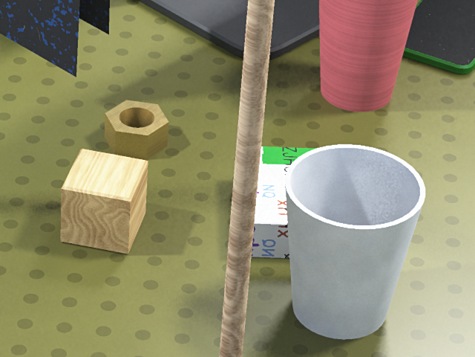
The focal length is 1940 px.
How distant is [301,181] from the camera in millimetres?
1183

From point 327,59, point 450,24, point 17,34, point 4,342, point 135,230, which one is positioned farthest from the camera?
point 450,24

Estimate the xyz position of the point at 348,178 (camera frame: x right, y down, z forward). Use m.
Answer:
(0.069, 0.000, 1.200)

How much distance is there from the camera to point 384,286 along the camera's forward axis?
117.0 cm

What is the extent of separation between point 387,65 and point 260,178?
0.156m

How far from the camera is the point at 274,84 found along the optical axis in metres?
1.414

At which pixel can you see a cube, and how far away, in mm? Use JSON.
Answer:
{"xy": [104, 201], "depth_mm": 1221}

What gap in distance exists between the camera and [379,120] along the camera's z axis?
138.5cm

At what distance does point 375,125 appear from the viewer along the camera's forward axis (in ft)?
4.528

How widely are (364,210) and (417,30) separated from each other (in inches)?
11.82

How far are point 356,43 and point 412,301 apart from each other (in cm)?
21.5

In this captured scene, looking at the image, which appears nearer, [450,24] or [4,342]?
[4,342]

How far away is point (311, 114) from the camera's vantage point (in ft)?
4.545

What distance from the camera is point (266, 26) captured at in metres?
0.858

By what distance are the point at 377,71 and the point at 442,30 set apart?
0.408ft

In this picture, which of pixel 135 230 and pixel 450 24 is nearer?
pixel 135 230

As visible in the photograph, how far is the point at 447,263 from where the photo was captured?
4.128ft

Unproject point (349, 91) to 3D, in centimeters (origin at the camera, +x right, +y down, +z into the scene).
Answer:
(7.9, -6.2, 138.1)
